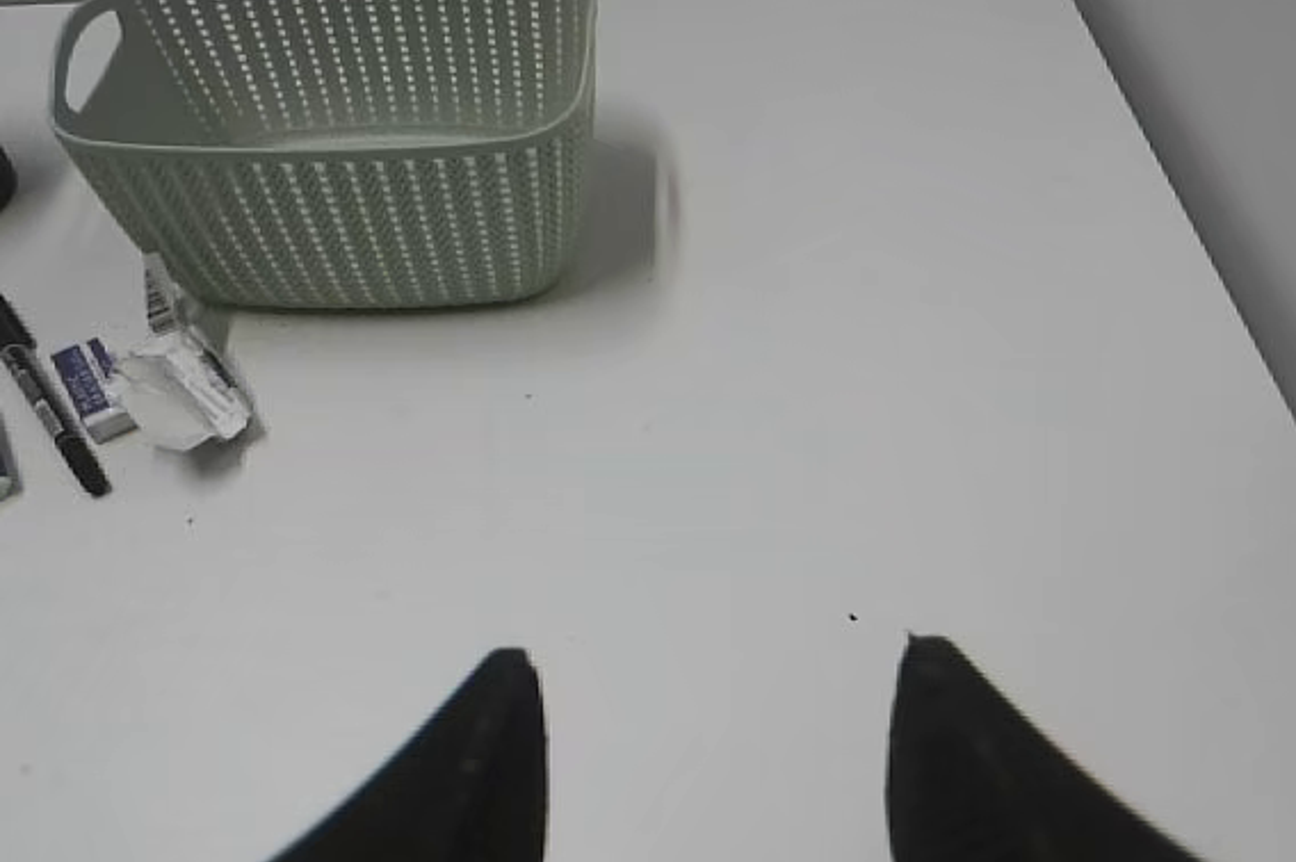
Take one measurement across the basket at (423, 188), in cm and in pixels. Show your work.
Physical span ~ 18.9 cm
Edges: (67, 150), (587, 150)
Apparent span = 587 - 67 = 520 px
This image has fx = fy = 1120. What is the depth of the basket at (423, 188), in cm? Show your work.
Depth = focal length * physical span / apparent span = 1120 * 18.9 / 520 = 40.7 cm
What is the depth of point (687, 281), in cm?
49.6
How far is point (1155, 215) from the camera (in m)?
0.522
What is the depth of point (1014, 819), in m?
0.084
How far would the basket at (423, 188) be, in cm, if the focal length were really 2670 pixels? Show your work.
Depth = focal length * physical span / apparent span = 2670 * 18.9 / 520 = 97.0 cm
